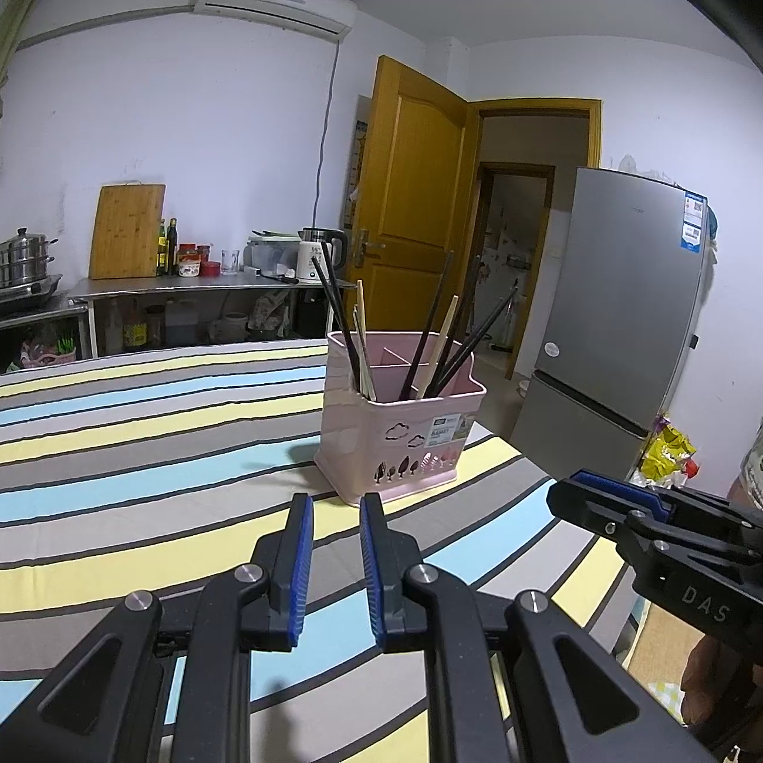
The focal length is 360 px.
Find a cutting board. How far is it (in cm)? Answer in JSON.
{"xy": [127, 223], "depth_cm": 122.9}
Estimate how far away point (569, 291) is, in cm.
98.0
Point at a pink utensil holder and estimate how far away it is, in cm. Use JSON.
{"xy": [394, 449], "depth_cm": 32.1}
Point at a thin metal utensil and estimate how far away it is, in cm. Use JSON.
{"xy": [417, 356], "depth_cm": 34.4}
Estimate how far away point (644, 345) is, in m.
0.785
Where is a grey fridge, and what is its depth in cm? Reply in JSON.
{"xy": [619, 337], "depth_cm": 85.6}
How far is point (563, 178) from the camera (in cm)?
209.9
